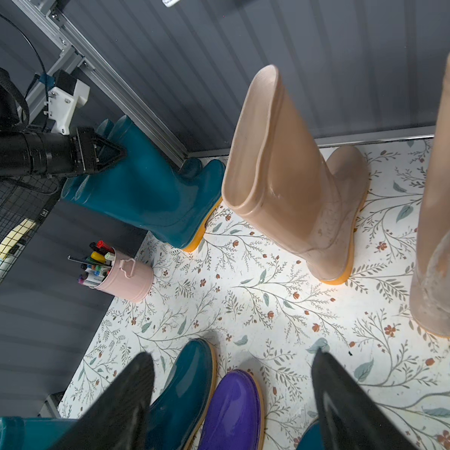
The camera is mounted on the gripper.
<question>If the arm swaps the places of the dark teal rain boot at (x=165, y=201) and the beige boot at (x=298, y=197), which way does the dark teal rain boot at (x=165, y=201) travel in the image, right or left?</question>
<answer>right</answer>
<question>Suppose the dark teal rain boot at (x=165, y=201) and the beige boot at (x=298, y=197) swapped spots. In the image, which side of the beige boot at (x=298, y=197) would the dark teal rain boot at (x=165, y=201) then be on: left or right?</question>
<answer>right</answer>
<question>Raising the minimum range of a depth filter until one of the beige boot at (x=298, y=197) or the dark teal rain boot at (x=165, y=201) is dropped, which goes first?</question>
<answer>the beige boot</answer>
